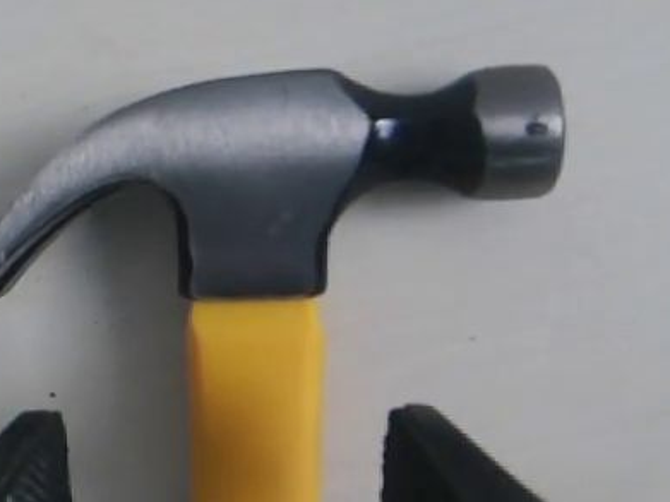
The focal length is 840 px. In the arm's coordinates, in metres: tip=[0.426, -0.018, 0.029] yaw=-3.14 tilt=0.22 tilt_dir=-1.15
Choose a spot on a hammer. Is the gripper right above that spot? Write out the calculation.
Hammer: at (254, 304)
Where the gripper would land: (240, 399)
Gap right in the picture ≈ 0.002 m
Gap up in the picture ≈ 0.017 m
Picture right, in the arm's axes = (cos(yaw), sin(yaw)) = (cos(-3.14), sin(-3.14)) = (-1.000, -0.002)
Picture up, in the arm's axes = (-sin(yaw), cos(yaw)) = (0.002, -1.000)
Move = gap right * picture right + gap up * picture up = 0.002 * (-1.000, -0.002) + 0.017 * (0.002, -1.000) = (-0.002, -0.017) m
New position = tip + move = (0.426, -0.018) + (-0.002, -0.017) = (0.424, -0.035) m
Distance to move = sqrt((-0.002)^2 + (-0.017)^2) = 0.017 m
Lined up (within 0.02 m)? 0.017 < 0.02, so yes
